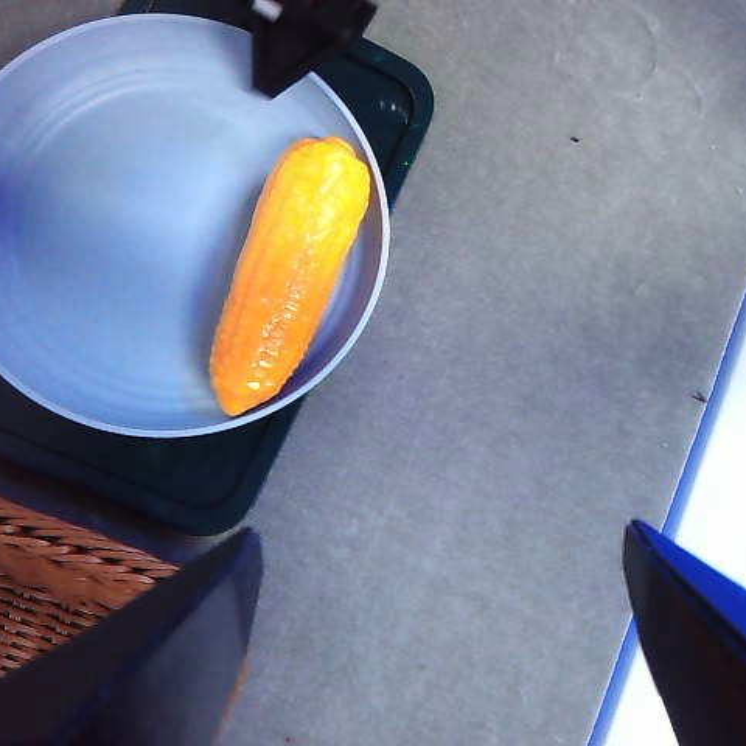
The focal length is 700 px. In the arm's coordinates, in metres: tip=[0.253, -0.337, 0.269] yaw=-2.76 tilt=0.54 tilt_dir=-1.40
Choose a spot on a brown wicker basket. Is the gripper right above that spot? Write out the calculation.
Brown wicker basket: pixel (48, 578)
Spot straight below the gripper: (390, 512)
Error right in the image ~ -0.148 m
Error up in the image ~ -0.025 m
Image right, in the arm's axes = (cos(yaw), sin(yaw)) = (cos(-2.76), sin(-2.76)) = (-0.928, -0.372)
Image up, in the arm's axes = (-sin(yaw), cos(yaw)) = (0.372, -0.928)
Move = error right * image right + error up * image up = -0.148 * (-0.928, -0.372) + (-0.025) * (0.372, -0.928) = (0.128, 0.078) m
Goal = tip + move = (0.253, -0.337) + (0.128, 0.078) = (0.381, -0.259) m
Distance to move = sqrt(0.128**2 + 0.078**2) = 0.150 m
Lined up (within 0.02 m)? 0.150 >= 0.02, so no
